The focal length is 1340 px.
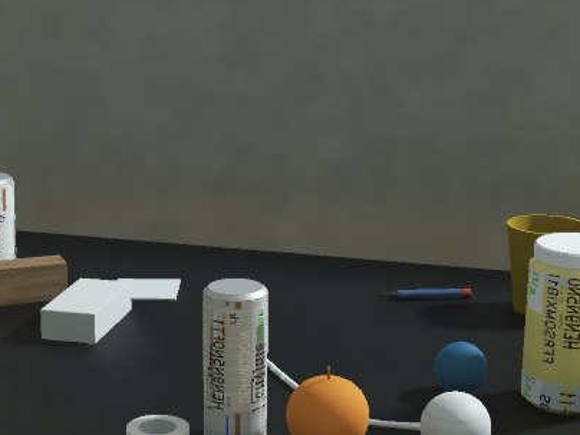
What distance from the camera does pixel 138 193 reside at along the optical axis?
1.896 meters

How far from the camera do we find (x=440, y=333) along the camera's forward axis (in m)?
1.401

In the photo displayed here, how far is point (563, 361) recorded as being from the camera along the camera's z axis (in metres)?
1.177

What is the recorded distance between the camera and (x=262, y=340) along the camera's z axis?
109.4 centimetres

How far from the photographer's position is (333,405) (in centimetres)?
107.1

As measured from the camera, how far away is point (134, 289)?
1527 mm

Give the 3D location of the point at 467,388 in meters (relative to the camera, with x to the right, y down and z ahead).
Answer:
(0.160, 0.154, 1.218)

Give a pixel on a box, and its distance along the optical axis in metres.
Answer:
[85,310], 1.352 metres

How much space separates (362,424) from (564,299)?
217 millimetres

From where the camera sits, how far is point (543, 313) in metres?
1.180

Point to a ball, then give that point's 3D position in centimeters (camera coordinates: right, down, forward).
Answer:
[455, 427], at (13.1, 16.5, 106.3)

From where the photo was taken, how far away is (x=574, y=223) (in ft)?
4.870

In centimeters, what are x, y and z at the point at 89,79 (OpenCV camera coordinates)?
(-28.0, -19.3, 187.3)
